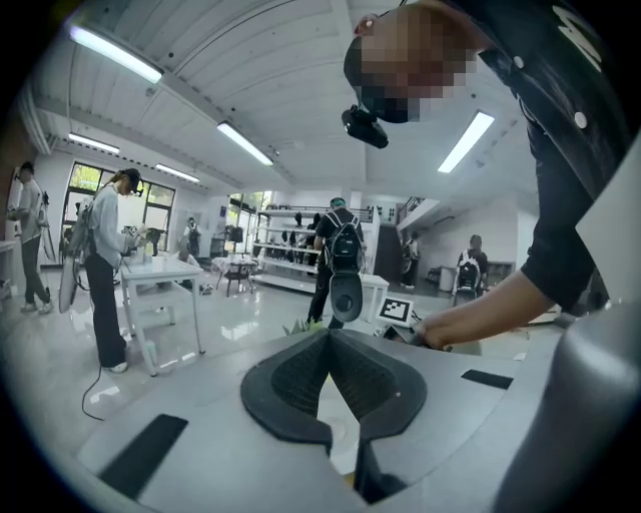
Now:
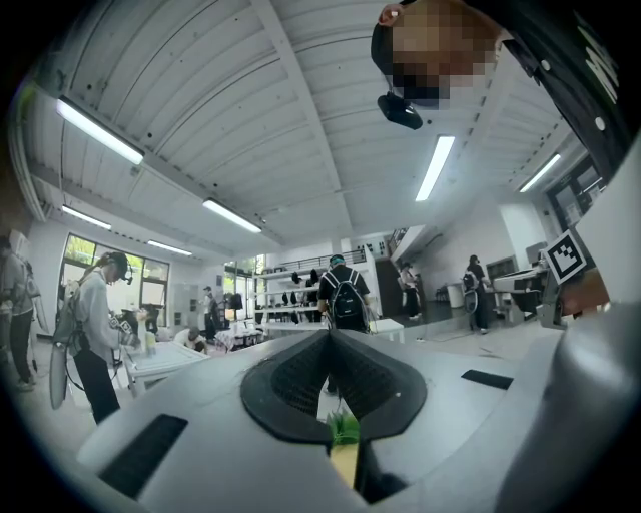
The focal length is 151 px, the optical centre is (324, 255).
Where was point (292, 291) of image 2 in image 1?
[293, 231]
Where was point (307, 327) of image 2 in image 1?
[301, 268]
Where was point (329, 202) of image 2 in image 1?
[348, 148]
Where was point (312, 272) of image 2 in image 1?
[316, 215]
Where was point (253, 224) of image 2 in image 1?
[266, 156]
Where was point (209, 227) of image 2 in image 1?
[220, 155]
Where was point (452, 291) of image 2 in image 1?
[445, 274]
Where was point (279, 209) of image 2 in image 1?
[295, 144]
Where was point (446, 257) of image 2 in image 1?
[450, 240]
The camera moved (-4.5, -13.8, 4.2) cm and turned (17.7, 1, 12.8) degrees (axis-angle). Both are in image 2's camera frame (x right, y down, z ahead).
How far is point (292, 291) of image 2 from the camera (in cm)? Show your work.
In image 1: (293, 231)
Lens distortion: small
Corrected for the turn = (293, 231) rotated by (-17.7, -1, -12.8) degrees = (291, 286)
Shift in y = 286 - 291 = -5 px, too small to triangulate
Depth ≈ 313.5 cm
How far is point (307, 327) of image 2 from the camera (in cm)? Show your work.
In image 1: (301, 268)
Lens distortion: small
Corrected for the turn = (301, 268) rotated by (-17.7, -1, -12.8) degrees = (306, 323)
Shift in y = 323 - 327 = -4 px, too small to triangulate
Depth ≈ 296.7 cm
